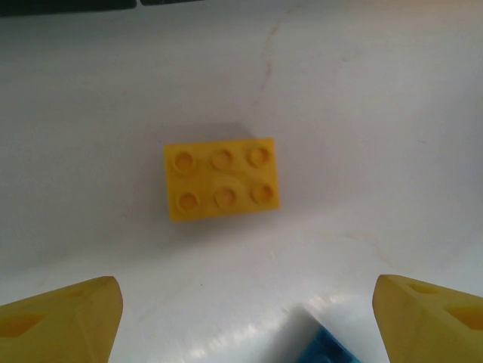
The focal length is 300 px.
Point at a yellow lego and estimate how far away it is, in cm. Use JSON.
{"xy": [220, 179], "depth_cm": 12.4}
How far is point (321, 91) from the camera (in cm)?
15.7
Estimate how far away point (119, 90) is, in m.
0.14
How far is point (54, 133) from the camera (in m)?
0.13
